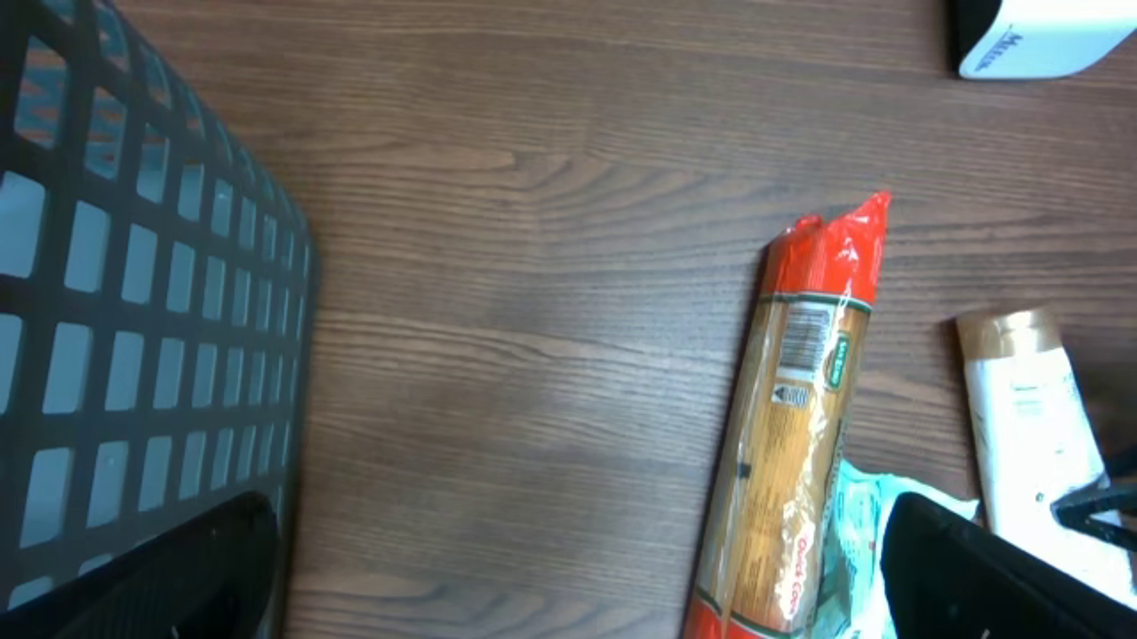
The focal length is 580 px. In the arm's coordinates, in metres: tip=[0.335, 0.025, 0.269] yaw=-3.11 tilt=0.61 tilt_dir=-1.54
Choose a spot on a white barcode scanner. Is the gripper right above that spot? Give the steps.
White barcode scanner: pixel (1027, 38)
Going straight down, the gripper lands at: (568, 440)
Offset right in the image ≈ 0.282 m
Offset up in the image ≈ 0.248 m
Image right, in the arm's axes = (cos(yaw), sin(yaw)) = (cos(-3.11), sin(-3.11)) = (-1.000, -0.032)
Image up, in the arm's axes = (-sin(yaw), cos(yaw)) = (0.032, -1.000)
Move = offset right × image right + offset up × image up = 0.282 × (-1.000, -0.032) + 0.248 × (0.032, -1.000) = (-0.274, -0.257) m
New position = tip + move = (0.335, 0.025) + (-0.274, -0.257) = (0.061, -0.232) m
Distance to move = √((-0.274)² + (-0.257)²) = 0.376 m
Lined up (within 0.02 m)? 0.376 ≥ 0.02, so no
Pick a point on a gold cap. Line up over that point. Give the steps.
Gold cap: pixel (1004, 331)
Going straight down, the gripper lands at: (568, 440)
Offset right in the image ≈ 0.251 m
Offset up in the image ≈ 0.066 m
Image right, in the arm's axes = (cos(yaw), sin(yaw)) = (cos(-3.11), sin(-3.11)) = (-1.000, -0.032)
Image up, in the arm's axes = (-sin(yaw), cos(yaw)) = (0.032, -1.000)
Move = offset right × image right + offset up × image up = 0.251 × (-1.000, -0.032) + 0.066 × (0.032, -1.000) = (-0.249, -0.074) m
New position = tip + move = (0.335, 0.025) + (-0.249, -0.074) = (0.086, -0.049) m
Distance to move = √((-0.249)² + (-0.074)²) = 0.260 m
Lined up before moving (within 0.02 m)? 0.260 ≥ 0.02, so no
